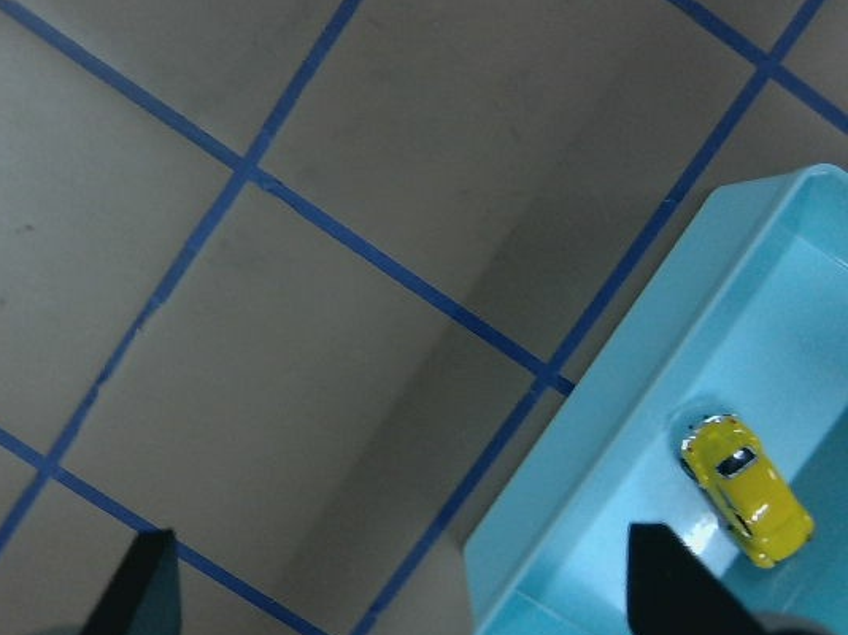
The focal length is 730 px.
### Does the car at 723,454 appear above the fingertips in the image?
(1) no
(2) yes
2

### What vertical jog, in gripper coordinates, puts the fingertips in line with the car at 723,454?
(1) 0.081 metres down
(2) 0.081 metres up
1

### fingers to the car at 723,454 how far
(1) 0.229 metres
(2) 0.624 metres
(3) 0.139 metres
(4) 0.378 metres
4

